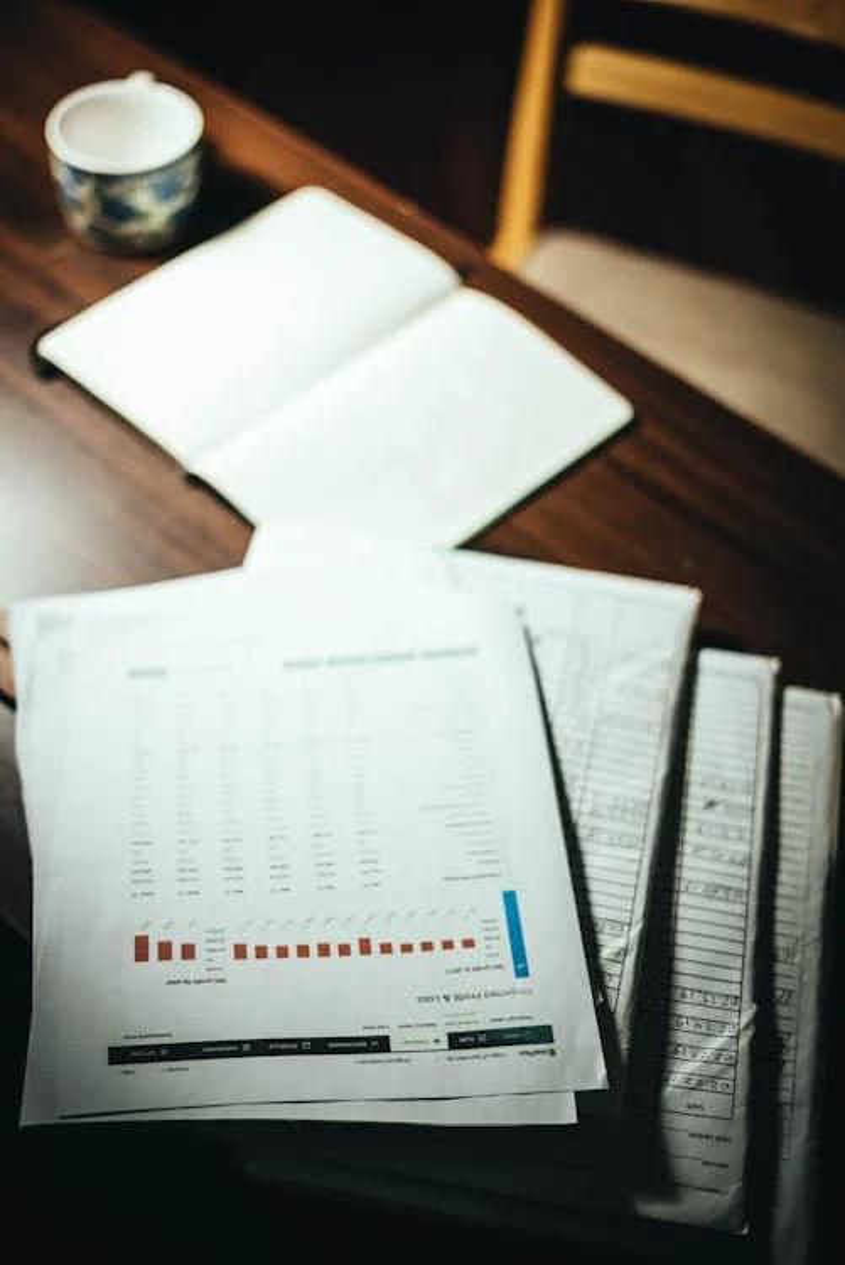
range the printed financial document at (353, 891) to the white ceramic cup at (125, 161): 0.403 m.
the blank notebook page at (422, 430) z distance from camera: 0.843 m.
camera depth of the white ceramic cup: 0.901 m.
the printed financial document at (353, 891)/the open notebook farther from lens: The open notebook.
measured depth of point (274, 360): 0.865 m.
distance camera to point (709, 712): 0.760 m.
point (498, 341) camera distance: 0.883 m.
